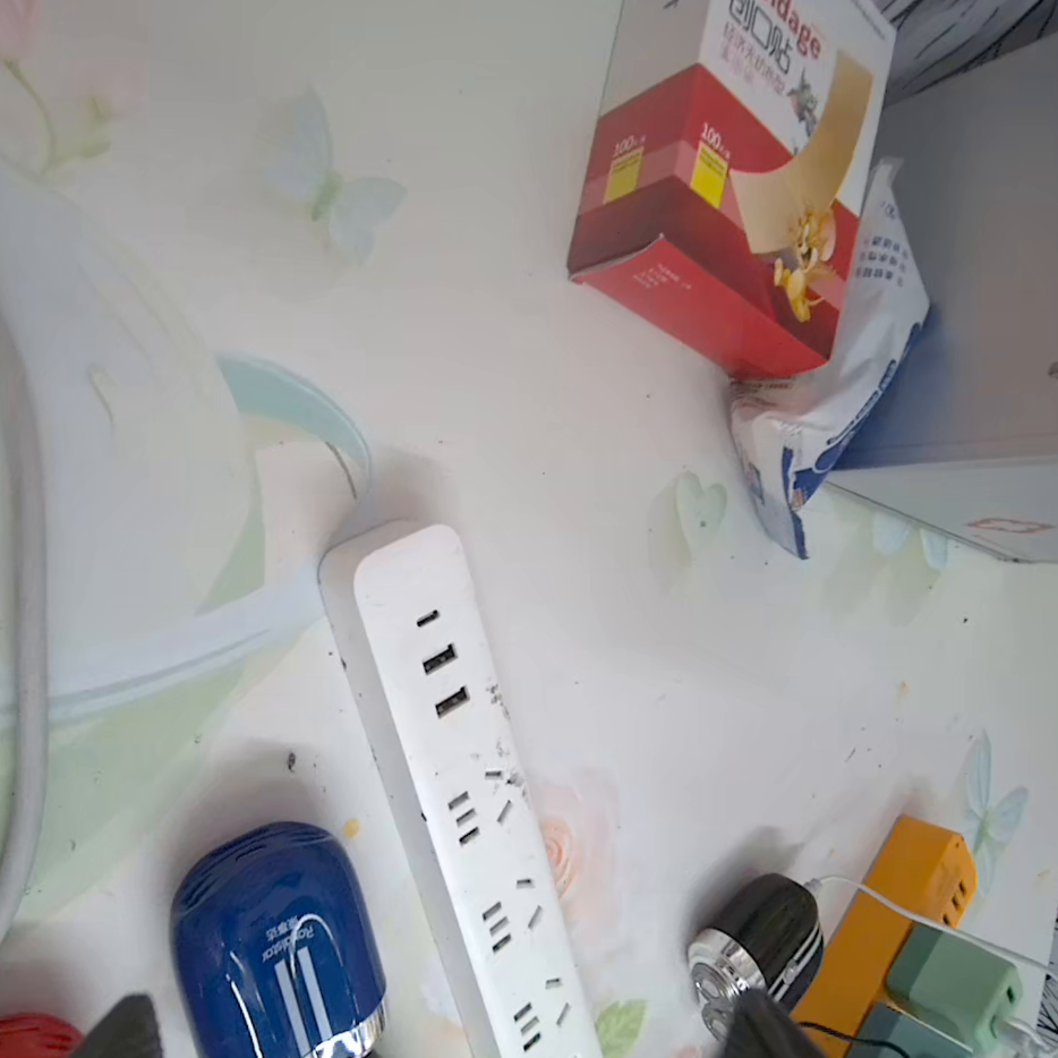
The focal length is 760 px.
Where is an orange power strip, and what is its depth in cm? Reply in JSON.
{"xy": [923, 864], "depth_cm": 42.9}
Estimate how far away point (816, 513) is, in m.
0.38
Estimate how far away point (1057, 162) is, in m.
0.28
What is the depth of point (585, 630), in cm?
30.3
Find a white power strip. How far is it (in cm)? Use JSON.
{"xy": [395, 577], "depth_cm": 22.6}
